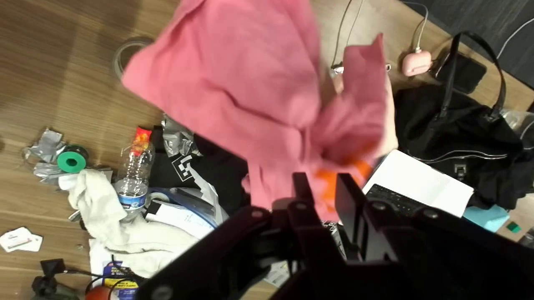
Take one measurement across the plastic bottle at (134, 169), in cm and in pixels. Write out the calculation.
Actual size ≈ 21.1 cm
Edge pixels: (123, 222), (143, 129)
Size in pixels = sqrt((143 - 123)^2 + (222 - 129)^2) = 95 px
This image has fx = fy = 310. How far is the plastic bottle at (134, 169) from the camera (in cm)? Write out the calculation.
Depth = focal length * actual size / size in pixels = 310 * 21.1 / 95 = 68.9 cm
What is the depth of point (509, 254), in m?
0.10
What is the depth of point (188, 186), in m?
0.69
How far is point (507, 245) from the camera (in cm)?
10.2
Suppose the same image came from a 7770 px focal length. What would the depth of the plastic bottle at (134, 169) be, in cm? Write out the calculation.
Depth = focal length * actual size / size in pixels = 7770 * 21.1 / 95 = 1725.8 cm
